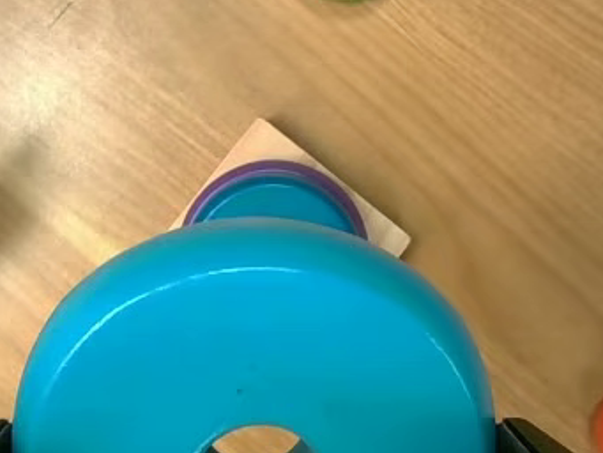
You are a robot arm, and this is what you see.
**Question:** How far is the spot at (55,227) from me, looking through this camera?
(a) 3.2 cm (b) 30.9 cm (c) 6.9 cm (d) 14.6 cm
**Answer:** (b) 30.9 cm

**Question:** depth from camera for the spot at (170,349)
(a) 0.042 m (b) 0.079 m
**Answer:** (b) 0.079 m

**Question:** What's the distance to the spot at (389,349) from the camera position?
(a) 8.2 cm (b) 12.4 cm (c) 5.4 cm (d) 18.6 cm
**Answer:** (a) 8.2 cm

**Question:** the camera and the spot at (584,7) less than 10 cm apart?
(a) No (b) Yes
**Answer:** (a) No

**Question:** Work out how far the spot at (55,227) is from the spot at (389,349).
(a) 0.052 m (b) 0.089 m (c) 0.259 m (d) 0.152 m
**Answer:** (c) 0.259 m

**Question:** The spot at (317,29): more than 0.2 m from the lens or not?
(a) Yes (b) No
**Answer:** (a) Yes

